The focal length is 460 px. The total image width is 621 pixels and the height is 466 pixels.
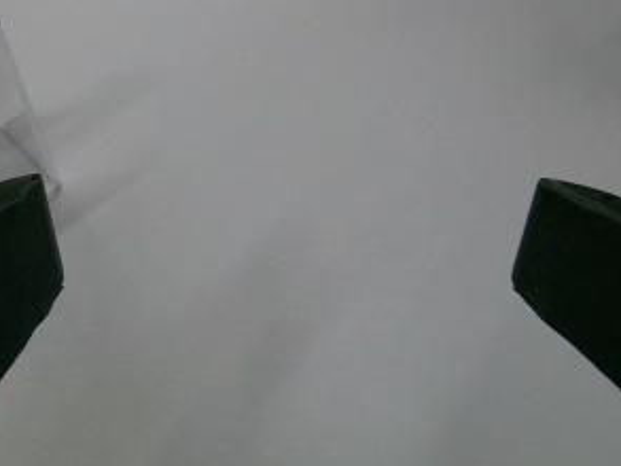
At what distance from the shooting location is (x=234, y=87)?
0.27 meters

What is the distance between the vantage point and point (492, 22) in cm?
36.1

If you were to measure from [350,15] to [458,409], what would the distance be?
272 mm

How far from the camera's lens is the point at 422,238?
23.3 cm

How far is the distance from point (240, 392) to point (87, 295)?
0.08m

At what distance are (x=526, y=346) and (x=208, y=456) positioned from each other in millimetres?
142

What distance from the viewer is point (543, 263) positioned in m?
0.09

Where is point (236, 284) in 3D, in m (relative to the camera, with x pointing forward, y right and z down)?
(0.200, -0.033, 0.023)

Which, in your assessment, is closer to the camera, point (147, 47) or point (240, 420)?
point (240, 420)

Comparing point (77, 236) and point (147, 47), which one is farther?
point (147, 47)

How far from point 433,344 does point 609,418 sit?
74 mm

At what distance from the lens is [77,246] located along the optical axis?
19.5 cm

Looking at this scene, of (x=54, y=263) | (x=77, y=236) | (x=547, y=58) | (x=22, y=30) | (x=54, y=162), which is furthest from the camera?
(x=547, y=58)

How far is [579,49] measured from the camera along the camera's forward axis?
0.36 m

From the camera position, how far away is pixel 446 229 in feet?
0.78

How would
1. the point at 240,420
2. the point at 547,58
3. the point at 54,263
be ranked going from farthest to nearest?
the point at 547,58
the point at 240,420
the point at 54,263

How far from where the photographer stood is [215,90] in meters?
0.27

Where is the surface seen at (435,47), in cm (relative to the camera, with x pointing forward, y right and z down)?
(33.0, 8.5, -12.9)

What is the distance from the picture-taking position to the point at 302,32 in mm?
315

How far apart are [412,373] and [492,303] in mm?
55

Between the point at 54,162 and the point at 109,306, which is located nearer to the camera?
the point at 109,306

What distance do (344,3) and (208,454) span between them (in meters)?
0.32

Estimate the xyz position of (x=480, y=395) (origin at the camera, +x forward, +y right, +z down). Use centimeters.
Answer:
(19.4, 6.8, 6.6)
